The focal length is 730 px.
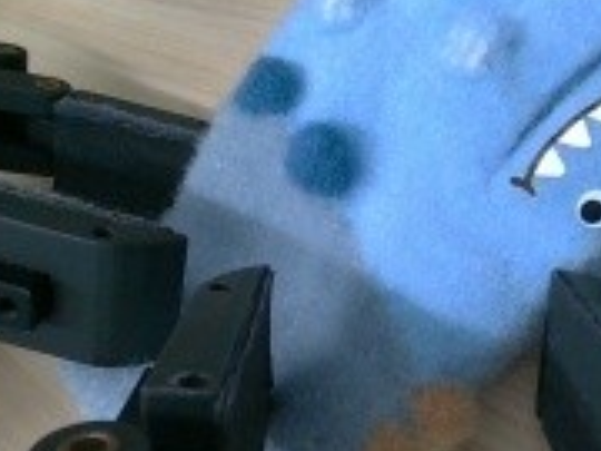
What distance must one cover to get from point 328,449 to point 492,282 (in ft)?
0.12

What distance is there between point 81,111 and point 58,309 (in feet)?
0.18

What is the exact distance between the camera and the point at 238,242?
0.434ft

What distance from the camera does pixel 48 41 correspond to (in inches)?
9.12

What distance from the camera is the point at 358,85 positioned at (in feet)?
0.42

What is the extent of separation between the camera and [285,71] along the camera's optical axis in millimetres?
135

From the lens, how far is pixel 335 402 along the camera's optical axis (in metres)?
0.11

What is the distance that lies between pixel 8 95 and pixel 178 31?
0.181 feet

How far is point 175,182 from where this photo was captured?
0.15 metres

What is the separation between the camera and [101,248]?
0.11 m

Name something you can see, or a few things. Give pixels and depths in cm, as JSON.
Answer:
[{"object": "glove", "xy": [465, 141], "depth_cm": 11.6}]

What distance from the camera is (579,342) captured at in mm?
81

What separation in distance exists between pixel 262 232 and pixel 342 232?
0.051ft

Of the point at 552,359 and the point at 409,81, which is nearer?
the point at 552,359

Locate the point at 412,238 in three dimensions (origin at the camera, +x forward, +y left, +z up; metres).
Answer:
(0.117, -0.018, -0.002)

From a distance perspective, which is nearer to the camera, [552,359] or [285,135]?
[552,359]

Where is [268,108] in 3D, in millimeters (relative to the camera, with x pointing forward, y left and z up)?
(133, 5, 21)

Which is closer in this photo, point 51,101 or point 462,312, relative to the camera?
point 462,312
